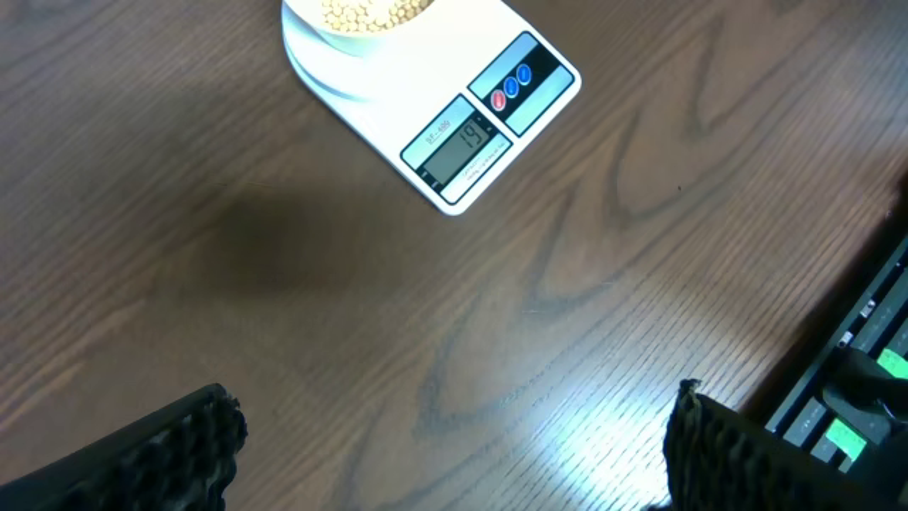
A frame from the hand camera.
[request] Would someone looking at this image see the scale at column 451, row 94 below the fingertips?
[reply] No
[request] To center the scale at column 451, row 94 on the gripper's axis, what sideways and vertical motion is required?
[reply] Left: 0.005 m, then up: 0.029 m
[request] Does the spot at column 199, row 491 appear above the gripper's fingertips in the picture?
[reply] No
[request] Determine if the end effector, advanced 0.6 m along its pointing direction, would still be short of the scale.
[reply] No
